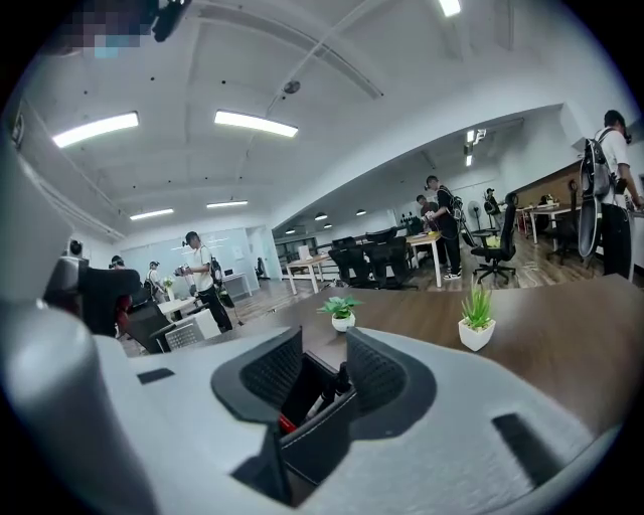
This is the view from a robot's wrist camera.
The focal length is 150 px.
What depth would a depth sensor at the camera report for point (324,233)?
[1] 21 ft
[2] 12 ft
[3] 37 ft
[4] 66 ft
[1] 21 ft
Is point (214,324) nearer the camera than point (339,112), or is it the reverse?
[1] point (214,324)
[2] point (339,112)
[1] point (214,324)
What's the depth to point (236,319)?
[1] 9 ft
[2] 19 ft
[3] 40 ft
[1] 9 ft
Estimate the real-world distance between point (214,131) and point (290,140).
[1] 6 ft
[2] 4 ft
[1] 6 ft
is point (290,140) more distant from the lens than point (214,131)
[1] Yes
[2] No
[1] Yes
